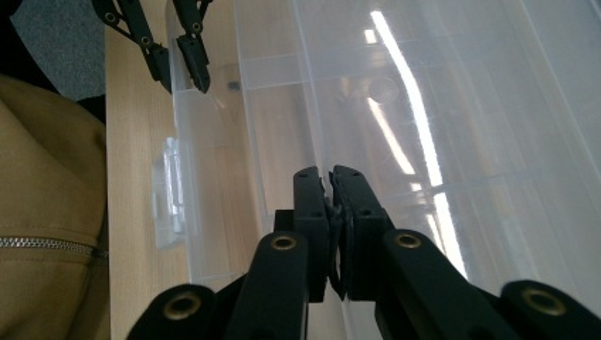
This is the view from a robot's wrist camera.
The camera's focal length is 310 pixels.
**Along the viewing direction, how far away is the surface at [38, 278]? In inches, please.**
8.4 inches

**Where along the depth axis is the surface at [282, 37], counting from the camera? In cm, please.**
34.4 centimetres

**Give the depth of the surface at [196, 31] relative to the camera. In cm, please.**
21.8 centimetres

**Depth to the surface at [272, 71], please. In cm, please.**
33.0 centimetres

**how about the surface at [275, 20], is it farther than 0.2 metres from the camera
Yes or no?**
yes

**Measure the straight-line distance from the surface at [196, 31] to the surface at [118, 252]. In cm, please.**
19.7 centimetres

